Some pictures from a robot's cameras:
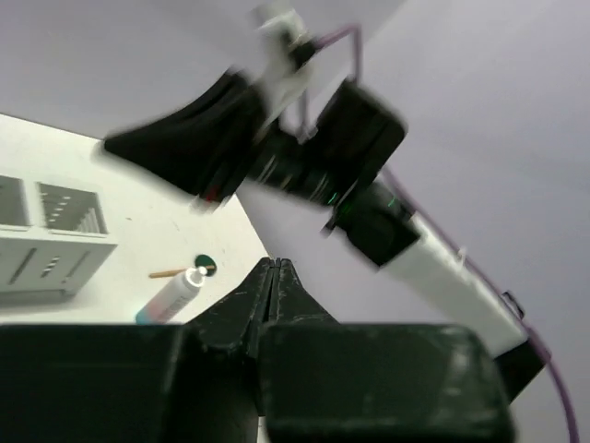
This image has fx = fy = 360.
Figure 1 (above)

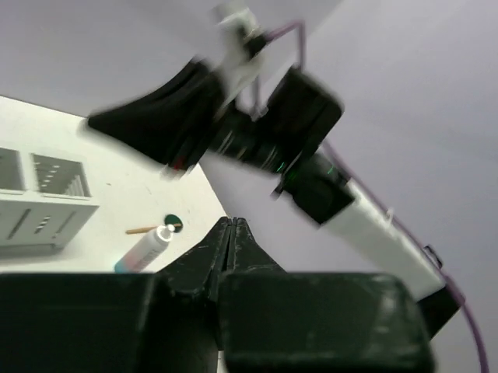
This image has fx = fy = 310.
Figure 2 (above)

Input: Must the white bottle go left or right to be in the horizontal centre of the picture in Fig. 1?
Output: Right
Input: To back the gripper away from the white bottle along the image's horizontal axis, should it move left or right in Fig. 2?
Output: Right
